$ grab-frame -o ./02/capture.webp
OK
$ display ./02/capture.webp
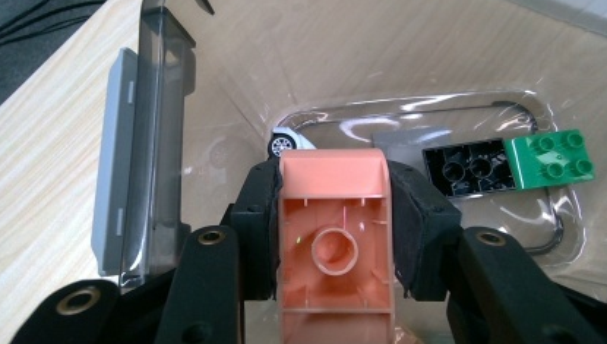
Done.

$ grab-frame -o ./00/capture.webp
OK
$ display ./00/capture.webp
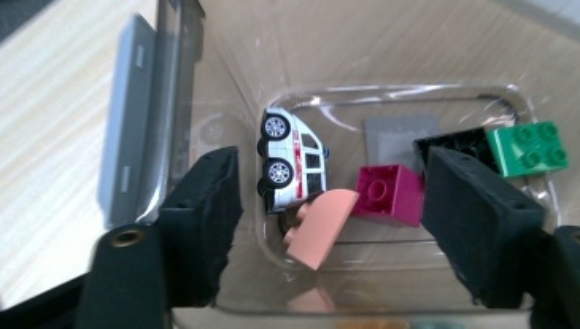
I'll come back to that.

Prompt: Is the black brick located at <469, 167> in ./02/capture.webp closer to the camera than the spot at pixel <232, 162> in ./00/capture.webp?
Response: no

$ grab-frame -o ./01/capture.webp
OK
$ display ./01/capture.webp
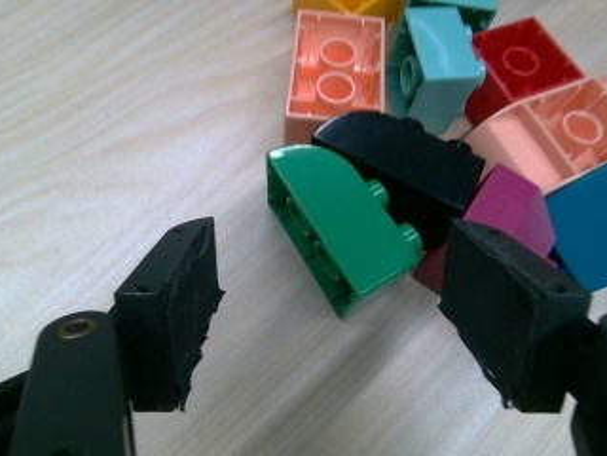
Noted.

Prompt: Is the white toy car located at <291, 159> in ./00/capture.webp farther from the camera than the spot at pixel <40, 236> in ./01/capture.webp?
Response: yes

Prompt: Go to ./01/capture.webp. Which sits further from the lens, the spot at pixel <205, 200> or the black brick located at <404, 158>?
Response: the spot at pixel <205, 200>

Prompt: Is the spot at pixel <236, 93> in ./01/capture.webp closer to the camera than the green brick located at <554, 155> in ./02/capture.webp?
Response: yes

